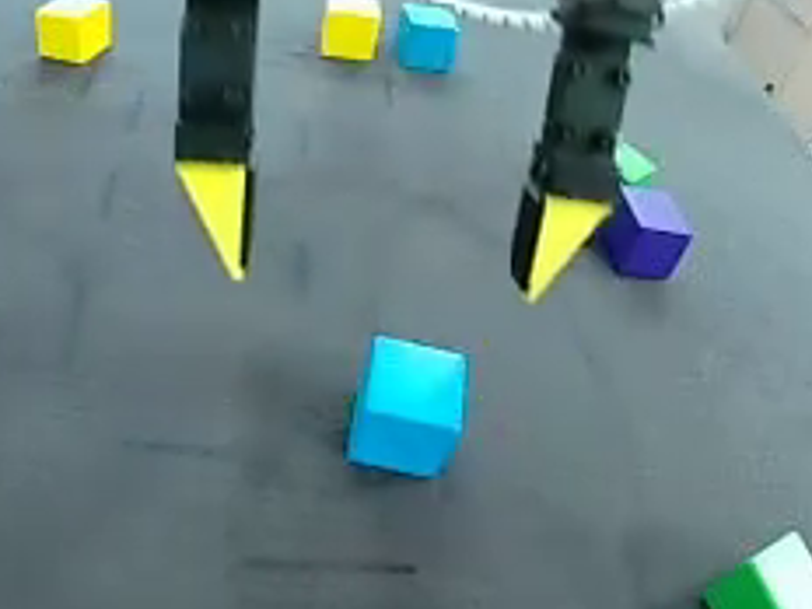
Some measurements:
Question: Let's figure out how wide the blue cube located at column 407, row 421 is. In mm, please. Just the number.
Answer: 33

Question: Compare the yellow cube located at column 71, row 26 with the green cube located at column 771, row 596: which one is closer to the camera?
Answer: green cube

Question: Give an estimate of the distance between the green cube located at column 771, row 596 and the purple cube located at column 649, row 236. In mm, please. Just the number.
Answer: 168

